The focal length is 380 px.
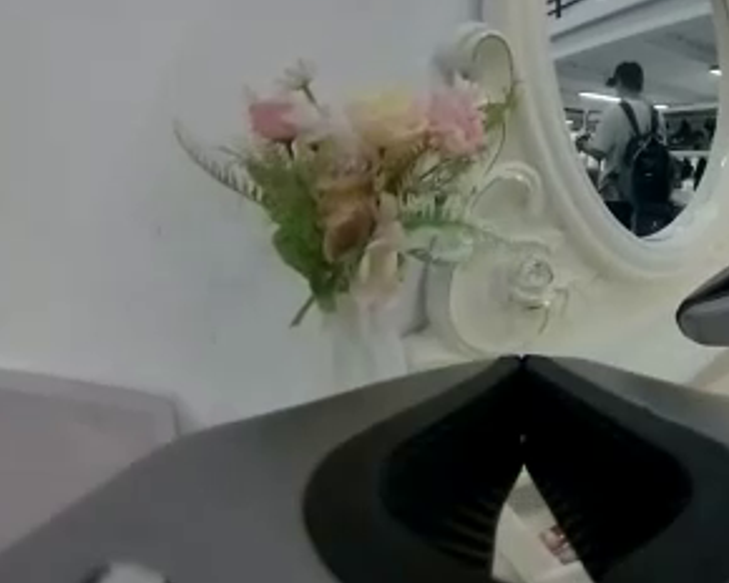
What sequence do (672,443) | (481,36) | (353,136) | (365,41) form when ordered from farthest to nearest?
(365,41)
(481,36)
(353,136)
(672,443)

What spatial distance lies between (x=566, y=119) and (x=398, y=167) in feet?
0.714

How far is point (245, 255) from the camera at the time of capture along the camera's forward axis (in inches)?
13.22

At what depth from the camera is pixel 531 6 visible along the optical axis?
0.252 meters

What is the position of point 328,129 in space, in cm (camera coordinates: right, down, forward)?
(-2.3, -8.3, 19.6)

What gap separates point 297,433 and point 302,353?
0.285 m

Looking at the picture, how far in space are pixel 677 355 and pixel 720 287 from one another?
0.206 m

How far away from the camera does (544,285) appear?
1.090 ft

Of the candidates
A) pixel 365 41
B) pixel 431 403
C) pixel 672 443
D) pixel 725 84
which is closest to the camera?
pixel 672 443

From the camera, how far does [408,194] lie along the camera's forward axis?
7.97 inches

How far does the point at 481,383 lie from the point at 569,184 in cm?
29.9

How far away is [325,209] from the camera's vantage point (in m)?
0.210

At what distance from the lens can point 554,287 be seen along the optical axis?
35.9cm

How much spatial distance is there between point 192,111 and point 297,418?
11.20 inches

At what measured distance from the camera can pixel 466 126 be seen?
0.578ft

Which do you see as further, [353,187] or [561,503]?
[353,187]

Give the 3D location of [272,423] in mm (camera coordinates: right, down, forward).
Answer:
(-20, 29, 90)

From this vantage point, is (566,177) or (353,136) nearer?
(353,136)

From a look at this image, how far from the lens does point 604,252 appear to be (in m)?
0.351

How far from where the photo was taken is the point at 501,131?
297 mm

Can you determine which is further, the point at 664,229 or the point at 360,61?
the point at 664,229

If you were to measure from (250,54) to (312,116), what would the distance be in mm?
144

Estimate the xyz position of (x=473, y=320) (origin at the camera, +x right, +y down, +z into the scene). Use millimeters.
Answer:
(97, 29, 348)
